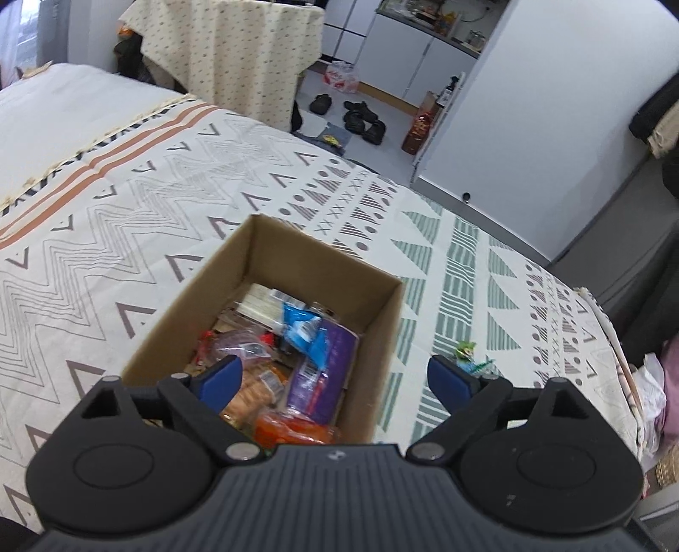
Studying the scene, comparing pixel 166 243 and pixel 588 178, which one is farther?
pixel 588 178

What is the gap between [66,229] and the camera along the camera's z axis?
29.0 centimetres

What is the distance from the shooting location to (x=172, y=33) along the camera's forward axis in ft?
1.657

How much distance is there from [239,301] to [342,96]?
2220mm

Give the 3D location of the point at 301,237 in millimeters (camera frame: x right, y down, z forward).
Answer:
(-30, -38, 271)

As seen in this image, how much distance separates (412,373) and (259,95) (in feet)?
2.405

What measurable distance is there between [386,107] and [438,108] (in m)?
0.741

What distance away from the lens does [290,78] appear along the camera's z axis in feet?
2.392

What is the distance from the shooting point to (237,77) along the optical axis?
648 millimetres

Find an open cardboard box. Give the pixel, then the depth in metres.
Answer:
[272, 255], 0.293 metres

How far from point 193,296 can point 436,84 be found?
8.421 feet

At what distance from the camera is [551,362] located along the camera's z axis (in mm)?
416

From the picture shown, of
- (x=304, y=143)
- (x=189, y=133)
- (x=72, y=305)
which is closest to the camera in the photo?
(x=72, y=305)

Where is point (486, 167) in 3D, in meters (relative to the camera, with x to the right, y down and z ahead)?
(0.722, -0.547, 1.318)

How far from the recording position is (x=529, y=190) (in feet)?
4.223

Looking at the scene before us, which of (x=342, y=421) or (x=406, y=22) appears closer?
(x=342, y=421)

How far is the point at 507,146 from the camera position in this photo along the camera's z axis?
1198mm

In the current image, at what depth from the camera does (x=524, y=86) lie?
974mm

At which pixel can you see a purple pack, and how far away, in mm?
[323, 374], 256 mm

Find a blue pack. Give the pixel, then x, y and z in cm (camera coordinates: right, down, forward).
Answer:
(301,327), at (-2.7, 3.6, 24.7)

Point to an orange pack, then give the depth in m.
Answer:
(293,431), 0.197 m
